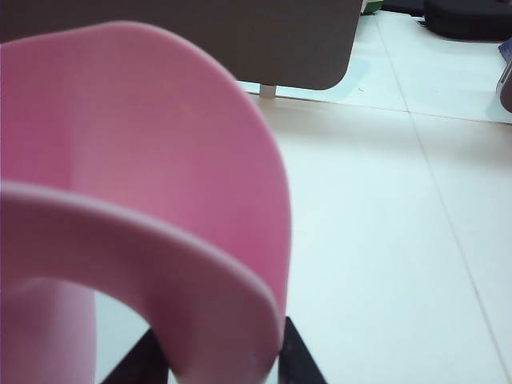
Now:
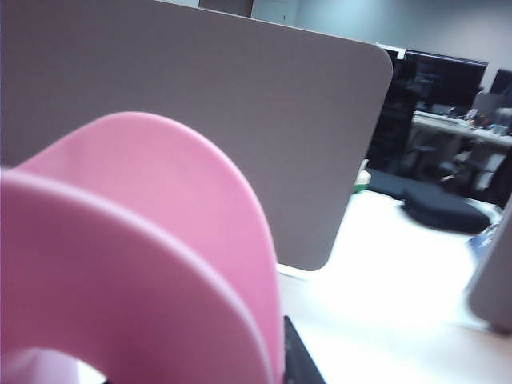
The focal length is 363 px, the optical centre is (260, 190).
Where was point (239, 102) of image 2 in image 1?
out of view
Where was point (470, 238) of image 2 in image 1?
[500, 44]
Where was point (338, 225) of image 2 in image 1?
[354, 25]
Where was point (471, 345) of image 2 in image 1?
[504, 139]
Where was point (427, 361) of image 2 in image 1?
[457, 157]
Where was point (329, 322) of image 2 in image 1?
[350, 136]
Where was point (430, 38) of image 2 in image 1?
out of view
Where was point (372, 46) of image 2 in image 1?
out of view
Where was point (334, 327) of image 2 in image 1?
[355, 139]
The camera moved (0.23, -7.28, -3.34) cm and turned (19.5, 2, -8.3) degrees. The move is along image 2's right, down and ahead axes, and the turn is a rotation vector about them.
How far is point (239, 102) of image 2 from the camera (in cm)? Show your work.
In image 1: out of view, so can't triangulate
Depth ≈ 48.2 cm
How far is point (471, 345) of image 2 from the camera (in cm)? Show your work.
In image 1: (504, 139)
Lens distortion: small
Without the rotation = (504, 139) rotated by (-19.5, -2, 8.3) degrees = (488, 299)
Shift in y = 299 - 345 = -46 px
Pixels from centre = 299 - 190 = 109 px
Depth = (focal length × move down - pixels from centre × move ahead) / shift = (363 × (-7.28) - 109 × (-3.34)) / (-46) = (-2642.64 - (-364.06)) / (-46) = -2278.58 / (-46) = 49.5 cm
